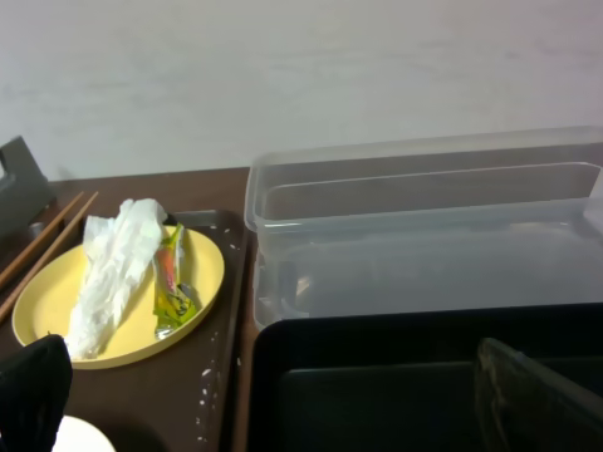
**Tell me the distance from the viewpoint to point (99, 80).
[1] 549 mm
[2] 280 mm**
1

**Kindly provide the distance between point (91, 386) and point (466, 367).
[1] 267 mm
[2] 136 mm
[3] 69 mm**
1

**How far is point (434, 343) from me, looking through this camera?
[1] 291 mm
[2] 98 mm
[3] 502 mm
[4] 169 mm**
1

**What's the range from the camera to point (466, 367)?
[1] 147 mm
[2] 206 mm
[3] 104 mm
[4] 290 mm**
4

